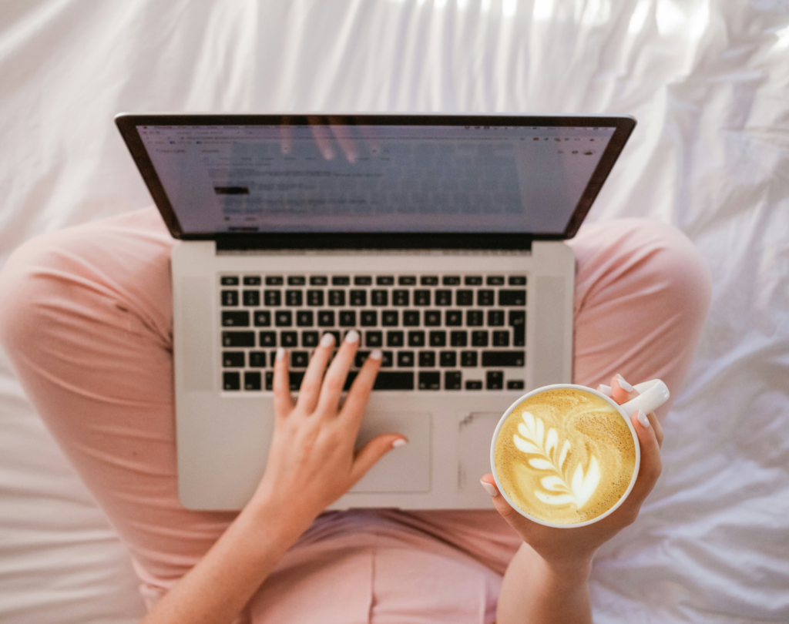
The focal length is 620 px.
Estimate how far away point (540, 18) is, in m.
0.618
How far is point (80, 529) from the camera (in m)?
0.612
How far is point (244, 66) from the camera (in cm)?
61.4
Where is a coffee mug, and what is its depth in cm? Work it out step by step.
Position in the image: (569, 452)
Edges: (500, 493), (667, 394)
Apparent span = sqrt((667 - 500)**2 + (493 - 394)**2) = 194 px
Real span ~ 12.1 cm
Distance = focal length * real span / apparent span = 620 * 12.1 / 194 = 38.7 cm
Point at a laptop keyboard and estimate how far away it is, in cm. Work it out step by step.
Position in the image: (384, 322)
Edges: (221, 322), (524, 331)
Apparent span = sqrt((524 - 221)**2 + (331 - 322)**2) = 303 px
Real span ~ 26.0 cm
Distance = focal length * real span / apparent span = 620 * 26.0 / 303 = 53.2 cm
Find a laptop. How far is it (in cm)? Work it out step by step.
Position in the image: (367, 271)
Edges: (174, 323), (577, 228)
Apparent span = sqrt((577 - 174)**2 + (323 - 228)**2) = 414 px
Real span ~ 35.3 cm
Distance = focal length * real span / apparent span = 620 * 35.3 / 414 = 52.9 cm
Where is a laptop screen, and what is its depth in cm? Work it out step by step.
Position in the image: (371, 175)
Edges: (142, 171), (609, 167)
Apparent span = sqrt((609 - 142)**2 + (171 - 167)**2) = 467 px
Real span ~ 35.9 cm
Distance = focal length * real span / apparent span = 620 * 35.9 / 467 = 47.7 cm
